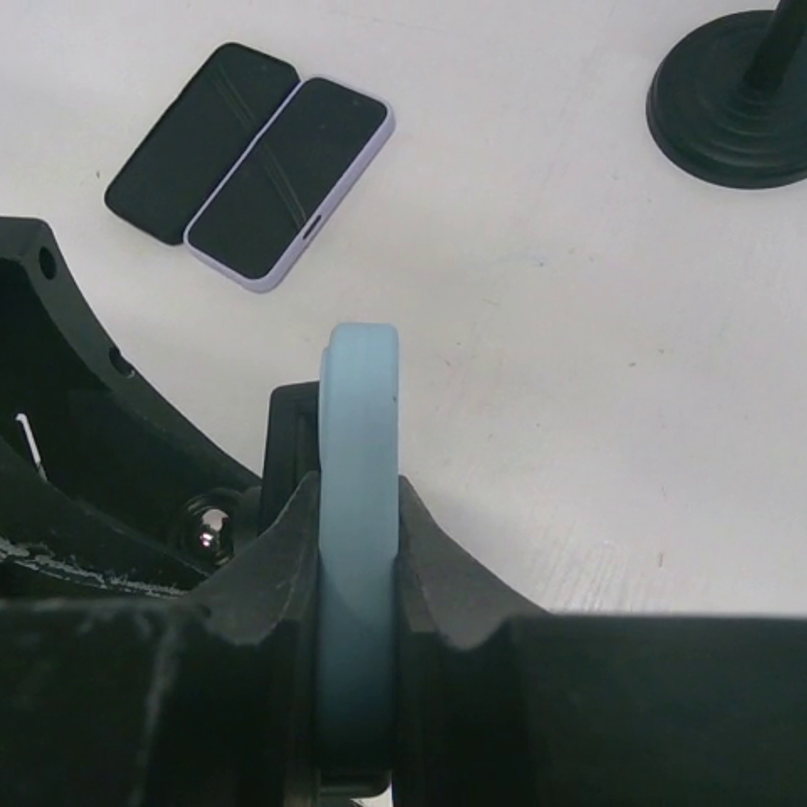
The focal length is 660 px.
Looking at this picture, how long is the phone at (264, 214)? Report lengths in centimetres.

14.7 centimetres.

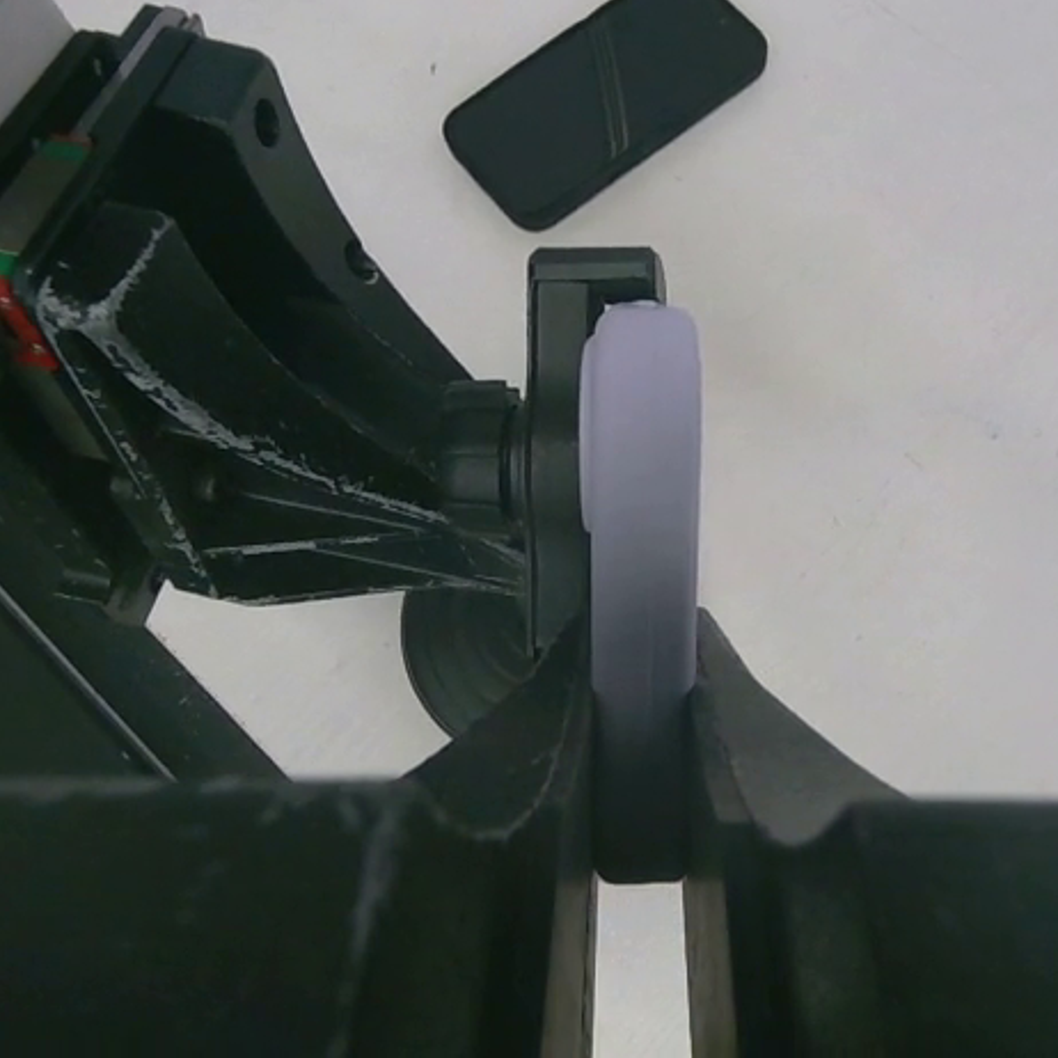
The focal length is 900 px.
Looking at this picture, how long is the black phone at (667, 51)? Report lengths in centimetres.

15.2 centimetres.

